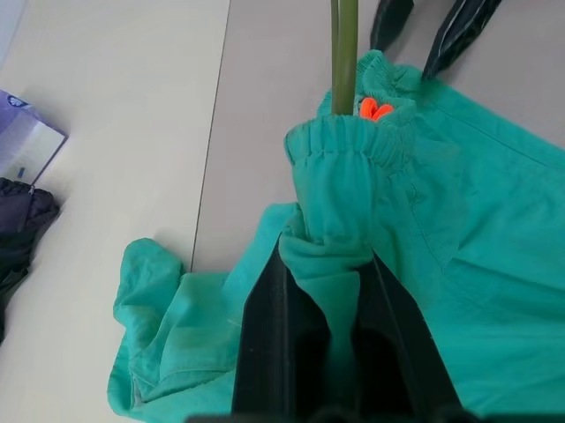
Pixel 198,193 is at a depth of 12.8 inches.
The z-distance from the camera to pixel 106,305 is 12.5 inches.
The camera is separated from pixel 277,275 by 2.6 inches.
The scene depth at pixel 100,256 is 13.4 inches.
Of pixel 57,326 and pixel 226,40, the one nearer the lens is pixel 57,326.
